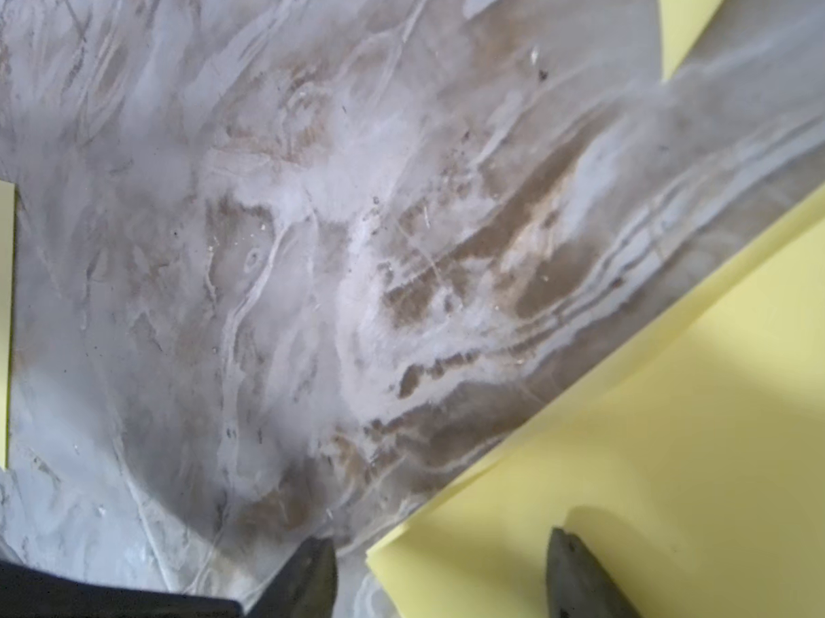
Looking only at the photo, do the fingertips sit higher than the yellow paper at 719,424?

no

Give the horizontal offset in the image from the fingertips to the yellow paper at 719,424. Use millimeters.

48 to the right

